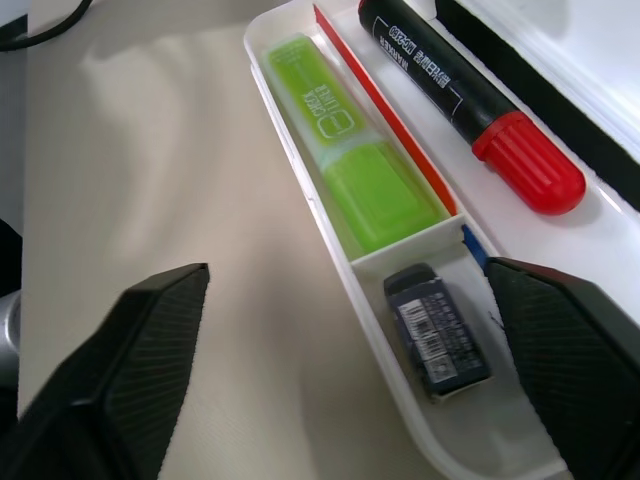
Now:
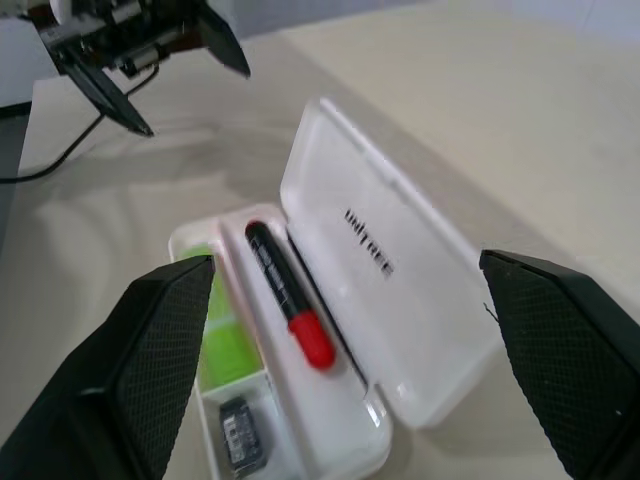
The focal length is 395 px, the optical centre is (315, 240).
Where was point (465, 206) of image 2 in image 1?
out of view
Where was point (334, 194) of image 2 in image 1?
out of view
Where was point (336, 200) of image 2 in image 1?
out of view
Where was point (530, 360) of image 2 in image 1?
on the gripper
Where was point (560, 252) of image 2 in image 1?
out of view
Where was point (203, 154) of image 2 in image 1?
out of view
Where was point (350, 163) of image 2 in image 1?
out of view
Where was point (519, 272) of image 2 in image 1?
on the gripper
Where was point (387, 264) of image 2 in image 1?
out of view
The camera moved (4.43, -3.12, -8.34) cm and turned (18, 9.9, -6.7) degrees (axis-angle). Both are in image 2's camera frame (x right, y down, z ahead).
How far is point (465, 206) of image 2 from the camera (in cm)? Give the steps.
Same point in image 1: out of view, so can't triangulate
Estimated depth ≈ 30.9 cm
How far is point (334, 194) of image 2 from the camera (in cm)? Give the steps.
Same point in image 1: out of view, so can't triangulate
Estimated depth ≈ 25.2 cm
